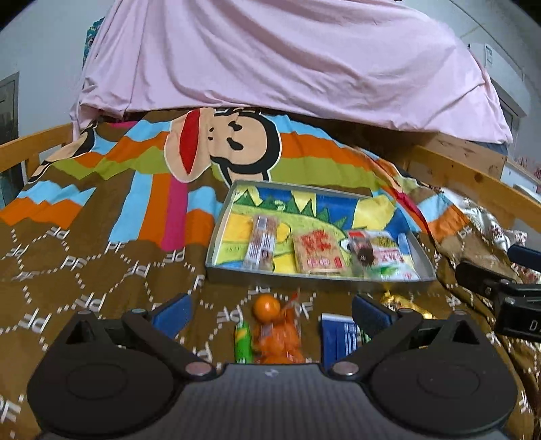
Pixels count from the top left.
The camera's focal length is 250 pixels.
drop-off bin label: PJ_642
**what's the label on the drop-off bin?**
PJ_642

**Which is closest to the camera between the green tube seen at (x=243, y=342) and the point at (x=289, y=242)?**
It looks like the green tube seen at (x=243, y=342) is nearer.

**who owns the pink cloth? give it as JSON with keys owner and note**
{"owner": null, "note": "can't tell from the photo"}

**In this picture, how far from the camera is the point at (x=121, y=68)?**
57.3 centimeters or so.

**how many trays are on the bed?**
Just one.

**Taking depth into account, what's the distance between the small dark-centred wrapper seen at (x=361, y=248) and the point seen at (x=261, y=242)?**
roughly 16.5 centimeters

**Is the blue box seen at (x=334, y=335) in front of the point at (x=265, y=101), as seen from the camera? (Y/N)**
Y

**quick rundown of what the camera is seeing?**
A bed with a cartoon-print blanket has a rectangular tray of packets on it, with a few small items lying in front. A pink cloth is draped at the far end, and black gripper parts show at the bottom and right edge.

